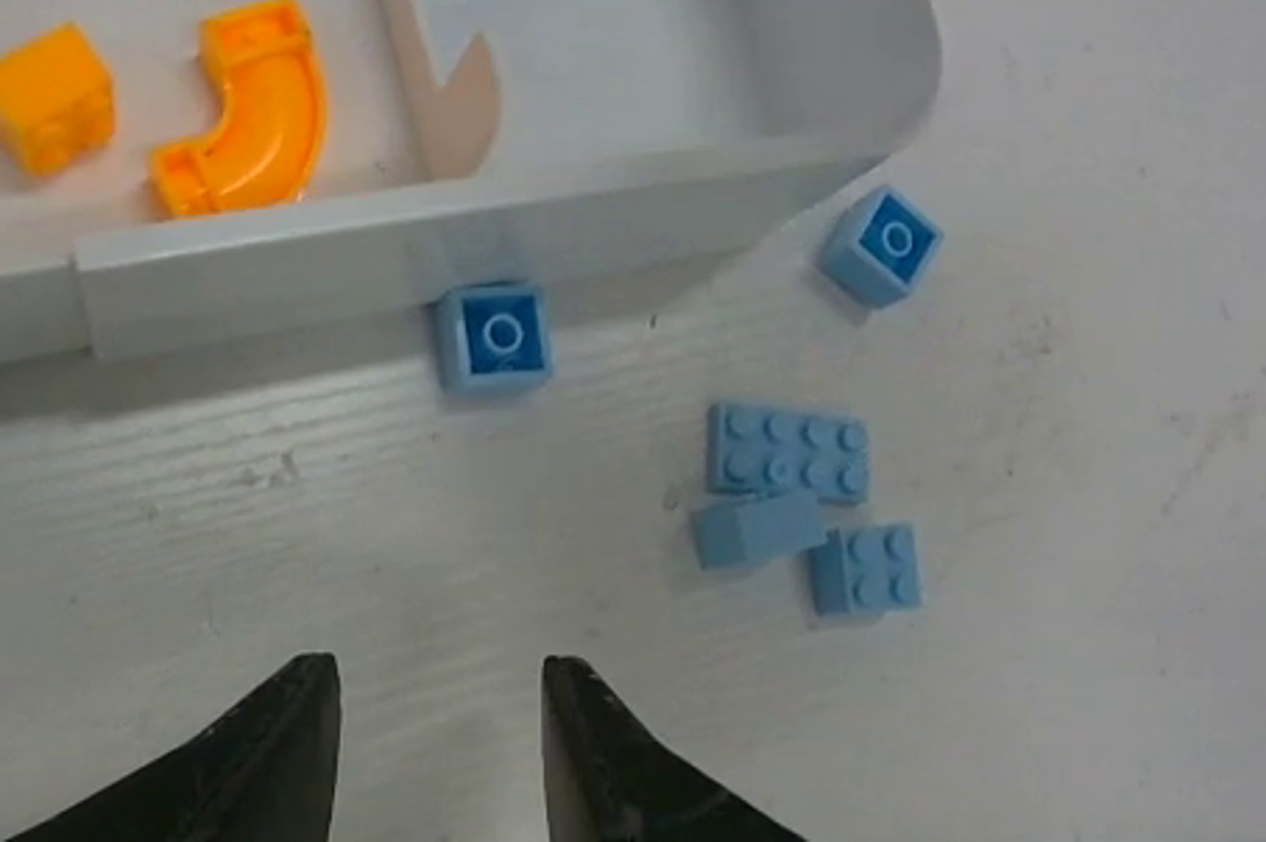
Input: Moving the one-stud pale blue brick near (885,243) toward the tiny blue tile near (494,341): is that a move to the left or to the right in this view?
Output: Left
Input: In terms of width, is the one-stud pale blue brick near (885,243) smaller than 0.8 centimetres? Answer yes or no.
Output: No
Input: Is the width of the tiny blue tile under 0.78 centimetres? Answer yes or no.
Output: No
